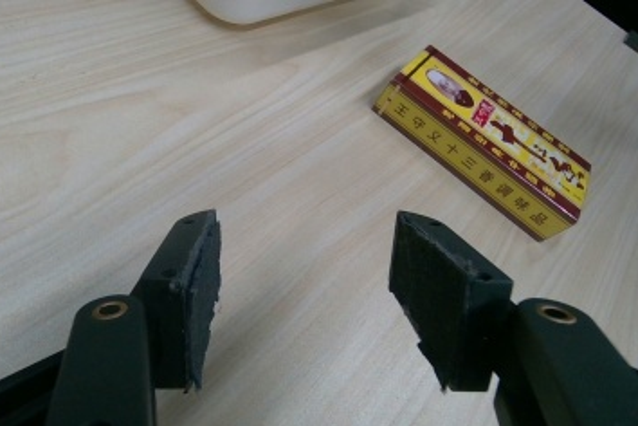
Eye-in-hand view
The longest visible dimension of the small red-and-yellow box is 12 centimeters.
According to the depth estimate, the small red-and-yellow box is 20 centimeters from the camera.
